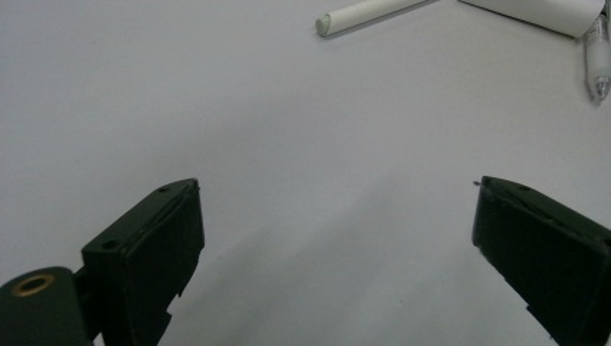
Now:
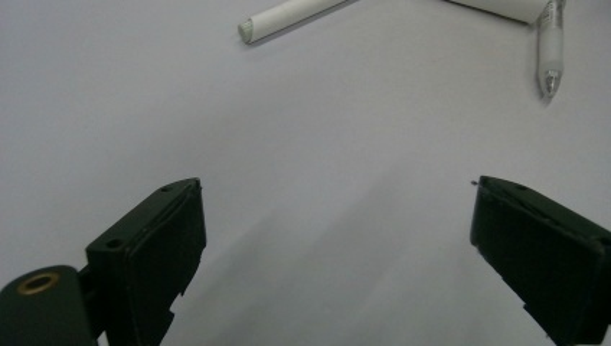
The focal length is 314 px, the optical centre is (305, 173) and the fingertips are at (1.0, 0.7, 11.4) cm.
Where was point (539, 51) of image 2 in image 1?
[587, 61]
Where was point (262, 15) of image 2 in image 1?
[339, 12]
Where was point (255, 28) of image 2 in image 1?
[332, 22]
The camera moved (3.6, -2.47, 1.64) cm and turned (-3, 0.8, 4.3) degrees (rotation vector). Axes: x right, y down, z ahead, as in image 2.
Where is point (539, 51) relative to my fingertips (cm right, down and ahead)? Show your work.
In image 1: (587, 61)
Lens distortion: small
With the camera's turn undone = (587, 61) rotated by (3, -0.8, -4.3) degrees = (575, 23)
Parallax in x = 575 - 539 = 36 px
Pixels from centre = 575 - 305 = 270 px
Depth = (focal length * move right - pixels from centre * move ahead) / parallax = (314 * 3.6 - 270 * 1.64) / 36 = (1130.4 - 442.8) / 36 = 687.6 / 36 = 19.1 cm
Right of the camera ~ 14.4 cm
Down from the camera ~ -7.5 cm
Offset = (right, down, depth) - fingertips = (14.4, -7.5, 19.1) - (1.0, 0.7, 11.4) = (13.4, -8.2, 7.7) cm
Between the fingers? no
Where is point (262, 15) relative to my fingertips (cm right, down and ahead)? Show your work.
In image 1: (339, 12)
Lens distortion: small
With the camera's turn undone = (339, 12) rotated by (3, -0.8, -4.3) degrees = (322, -11)
Parallax in x = 322 - 262 = 60 px
Pixels from centre = 322 - 305 = 17 px
Depth = (focal length * move right - pixels from centre * move ahead) / parallax = (314 * 3.6 - 17 * 1.64) / 60 = (1130.4 - 27.88) / 60 = 1102.52 / 60 = 18.4 cm
Right of the camera = (x - centre x) * depth / focal length = (262 - 305) * 18.4 / 314 = -2.5 cm
Down from the camera = (y - centre y) * depth / focal length = (15 - 173) * 18.4 / 314 = -9.3 cm
Offset = (right, down, depth) - fingertips = (-2.5, -9.3, 18.4) - (1.0, 0.7, 11.4) = (-3.5, -10.0, 7.0) cm
Between the fingers? no
